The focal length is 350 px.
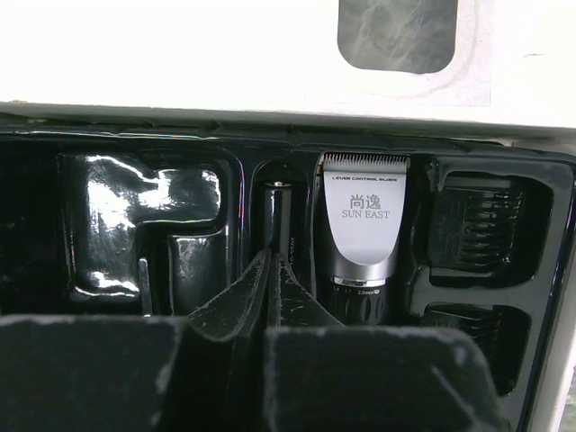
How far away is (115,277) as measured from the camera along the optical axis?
19.0 cm

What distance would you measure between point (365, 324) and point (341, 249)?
0.124 feet

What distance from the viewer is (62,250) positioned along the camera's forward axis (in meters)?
0.18

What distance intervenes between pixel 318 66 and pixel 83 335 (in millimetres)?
120

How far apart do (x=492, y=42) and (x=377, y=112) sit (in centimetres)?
5.1

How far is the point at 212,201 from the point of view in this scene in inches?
7.20

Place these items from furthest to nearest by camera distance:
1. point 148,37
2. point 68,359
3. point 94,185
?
1. point 94,185
2. point 148,37
3. point 68,359

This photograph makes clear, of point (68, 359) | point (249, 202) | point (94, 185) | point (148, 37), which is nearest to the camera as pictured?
point (68, 359)

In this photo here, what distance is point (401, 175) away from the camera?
160mm

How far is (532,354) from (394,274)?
8.0 cm

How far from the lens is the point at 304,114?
5.19 inches

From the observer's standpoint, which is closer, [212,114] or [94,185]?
[212,114]

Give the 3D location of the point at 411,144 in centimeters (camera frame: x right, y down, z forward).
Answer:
(5.2, -3.1, 14.6)

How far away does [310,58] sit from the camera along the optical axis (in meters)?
0.13

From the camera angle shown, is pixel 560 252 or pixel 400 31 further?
pixel 400 31

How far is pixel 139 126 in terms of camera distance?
0.14m

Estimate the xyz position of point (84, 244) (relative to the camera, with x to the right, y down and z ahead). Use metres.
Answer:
(-0.108, 0.014, 0.185)

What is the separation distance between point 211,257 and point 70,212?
7.7cm

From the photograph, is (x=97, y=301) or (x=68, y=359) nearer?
(x=68, y=359)

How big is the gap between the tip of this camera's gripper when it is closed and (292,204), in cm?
2.5

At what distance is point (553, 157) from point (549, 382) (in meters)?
0.11

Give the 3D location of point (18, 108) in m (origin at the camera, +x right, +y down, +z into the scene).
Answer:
(-0.102, -0.042, 0.132)

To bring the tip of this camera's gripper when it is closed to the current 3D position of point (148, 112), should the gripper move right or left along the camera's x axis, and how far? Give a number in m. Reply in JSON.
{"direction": "left", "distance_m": 0.046}

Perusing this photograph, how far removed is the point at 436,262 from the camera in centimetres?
16.1

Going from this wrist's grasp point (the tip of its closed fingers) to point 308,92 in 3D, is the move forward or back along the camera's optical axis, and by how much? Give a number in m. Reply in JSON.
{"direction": "back", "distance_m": 0.020}

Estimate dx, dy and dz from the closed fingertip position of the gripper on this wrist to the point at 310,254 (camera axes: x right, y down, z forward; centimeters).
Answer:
(1.7, -0.1, 1.2)

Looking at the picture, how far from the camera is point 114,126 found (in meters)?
0.14
